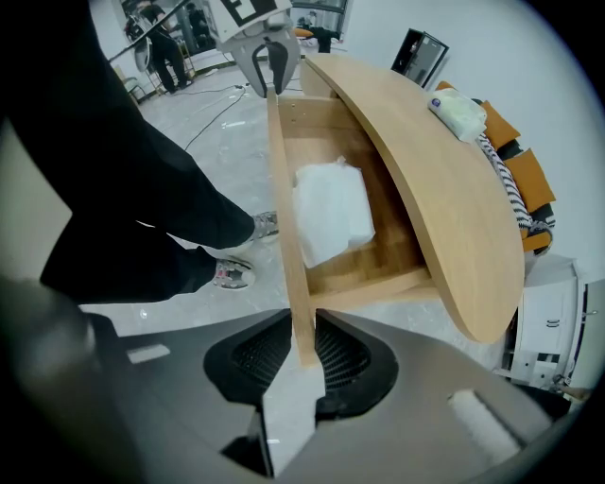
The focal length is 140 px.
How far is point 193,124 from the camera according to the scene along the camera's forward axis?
2.481ft

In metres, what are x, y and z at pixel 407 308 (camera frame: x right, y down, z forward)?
(0.445, 0.299, 0.500)

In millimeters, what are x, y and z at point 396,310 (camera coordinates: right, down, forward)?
(384, 297, 498)

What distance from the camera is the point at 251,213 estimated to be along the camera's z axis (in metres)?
0.579

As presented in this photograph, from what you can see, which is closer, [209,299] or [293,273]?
[293,273]

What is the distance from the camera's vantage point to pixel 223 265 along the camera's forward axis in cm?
44.6

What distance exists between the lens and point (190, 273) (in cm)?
33.5

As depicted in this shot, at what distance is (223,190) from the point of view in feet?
1.980

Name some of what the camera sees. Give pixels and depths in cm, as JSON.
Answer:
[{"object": "white packet", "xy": [331, 213], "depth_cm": 14.4}]

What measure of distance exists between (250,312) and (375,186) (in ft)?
1.799

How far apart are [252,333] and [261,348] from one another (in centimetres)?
1.4

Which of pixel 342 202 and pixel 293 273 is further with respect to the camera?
pixel 342 202

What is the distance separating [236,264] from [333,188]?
447mm

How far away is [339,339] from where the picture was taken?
0.247 ft

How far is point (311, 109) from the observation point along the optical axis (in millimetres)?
222

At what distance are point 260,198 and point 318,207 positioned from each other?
51.9 centimetres

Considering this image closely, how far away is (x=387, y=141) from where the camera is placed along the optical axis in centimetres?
13.4

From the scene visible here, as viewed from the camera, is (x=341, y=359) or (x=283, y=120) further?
(x=283, y=120)
